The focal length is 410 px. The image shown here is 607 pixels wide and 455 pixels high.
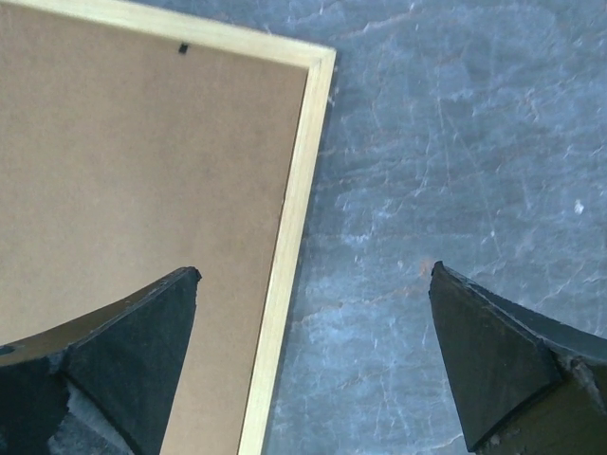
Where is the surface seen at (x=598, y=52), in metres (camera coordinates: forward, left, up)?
(0.297, -0.221, 0.131)

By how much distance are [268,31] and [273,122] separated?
0.202 feet

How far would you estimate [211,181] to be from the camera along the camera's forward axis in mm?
276

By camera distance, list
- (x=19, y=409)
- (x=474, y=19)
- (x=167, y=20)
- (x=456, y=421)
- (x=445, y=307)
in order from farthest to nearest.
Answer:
(x=456, y=421) → (x=474, y=19) → (x=167, y=20) → (x=445, y=307) → (x=19, y=409)

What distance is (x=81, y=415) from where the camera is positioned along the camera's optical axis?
77 millimetres

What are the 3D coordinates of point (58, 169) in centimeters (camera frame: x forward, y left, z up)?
(26.7, 15.8, 3.7)

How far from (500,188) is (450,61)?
0.099 metres

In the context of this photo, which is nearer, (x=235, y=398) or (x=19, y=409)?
(x=19, y=409)

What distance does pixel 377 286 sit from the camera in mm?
297

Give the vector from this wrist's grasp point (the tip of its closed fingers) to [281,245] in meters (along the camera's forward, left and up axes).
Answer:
(0.133, 0.018, 0.005)

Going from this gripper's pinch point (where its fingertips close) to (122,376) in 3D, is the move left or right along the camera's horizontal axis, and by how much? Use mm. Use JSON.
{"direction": "left", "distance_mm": 44}

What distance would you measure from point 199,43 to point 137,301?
21.6cm

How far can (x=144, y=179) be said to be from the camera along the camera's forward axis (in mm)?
272

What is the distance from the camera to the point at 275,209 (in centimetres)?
28.1

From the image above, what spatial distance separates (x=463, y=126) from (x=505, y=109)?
34mm

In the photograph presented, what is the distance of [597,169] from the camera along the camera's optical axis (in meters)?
0.303

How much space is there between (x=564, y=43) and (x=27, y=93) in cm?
37.1

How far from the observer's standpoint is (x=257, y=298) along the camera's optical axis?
0.937 feet

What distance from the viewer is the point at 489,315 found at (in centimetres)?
9.6

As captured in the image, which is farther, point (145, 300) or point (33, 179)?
point (33, 179)

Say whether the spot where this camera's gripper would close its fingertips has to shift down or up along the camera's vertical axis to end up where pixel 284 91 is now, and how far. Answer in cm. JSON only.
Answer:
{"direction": "up", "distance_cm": 10.8}

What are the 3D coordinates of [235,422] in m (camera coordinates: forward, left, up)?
(0.291, 0.048, -0.139)

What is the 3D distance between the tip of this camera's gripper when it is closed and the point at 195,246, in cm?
14.9

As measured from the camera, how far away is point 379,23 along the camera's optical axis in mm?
281

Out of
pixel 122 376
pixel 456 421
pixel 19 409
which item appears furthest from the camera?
pixel 456 421

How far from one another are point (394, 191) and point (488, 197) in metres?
0.072

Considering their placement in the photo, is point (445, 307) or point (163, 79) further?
point (163, 79)
